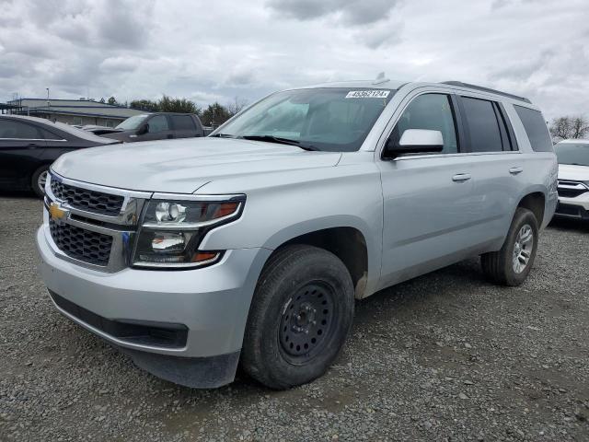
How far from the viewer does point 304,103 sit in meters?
3.86

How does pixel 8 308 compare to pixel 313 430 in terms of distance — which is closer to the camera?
pixel 313 430

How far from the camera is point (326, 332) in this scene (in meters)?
2.97

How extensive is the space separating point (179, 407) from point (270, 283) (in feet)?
2.75

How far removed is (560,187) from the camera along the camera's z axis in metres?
8.72

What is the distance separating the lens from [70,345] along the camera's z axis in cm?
324

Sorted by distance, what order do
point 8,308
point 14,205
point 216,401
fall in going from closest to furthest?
point 216,401 < point 8,308 < point 14,205

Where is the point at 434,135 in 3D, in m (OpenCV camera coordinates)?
(0.90, -0.54, 3.18)

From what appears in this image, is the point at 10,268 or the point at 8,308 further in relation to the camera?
the point at 10,268

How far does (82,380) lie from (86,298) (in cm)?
72

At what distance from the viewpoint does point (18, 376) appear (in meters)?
2.87

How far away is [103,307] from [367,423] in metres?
1.45

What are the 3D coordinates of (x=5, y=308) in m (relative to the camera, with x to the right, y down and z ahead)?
(-2.19, 0.67, 3.77)

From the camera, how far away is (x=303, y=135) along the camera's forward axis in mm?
3480

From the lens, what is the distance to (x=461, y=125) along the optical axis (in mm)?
4105

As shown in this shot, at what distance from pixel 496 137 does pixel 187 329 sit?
3464 millimetres

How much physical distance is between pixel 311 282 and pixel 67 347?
5.56ft

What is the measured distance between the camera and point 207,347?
7.77 ft

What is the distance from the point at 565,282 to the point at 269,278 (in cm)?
417

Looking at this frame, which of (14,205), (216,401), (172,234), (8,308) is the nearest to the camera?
(172,234)

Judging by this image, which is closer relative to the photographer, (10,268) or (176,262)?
(176,262)

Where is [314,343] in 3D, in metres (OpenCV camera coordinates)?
(0.12, 0.71, 2.92)

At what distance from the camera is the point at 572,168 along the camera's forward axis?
354 inches
